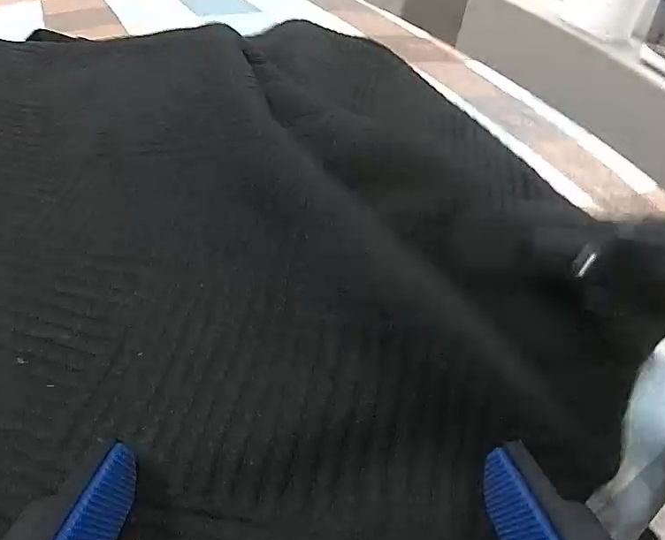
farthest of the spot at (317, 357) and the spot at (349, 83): The spot at (349, 83).
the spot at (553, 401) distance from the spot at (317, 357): 83 mm.
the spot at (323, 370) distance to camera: 162 mm.
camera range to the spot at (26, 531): 77 mm.
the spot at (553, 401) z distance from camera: 172 mm.
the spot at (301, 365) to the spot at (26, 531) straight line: 98 mm.
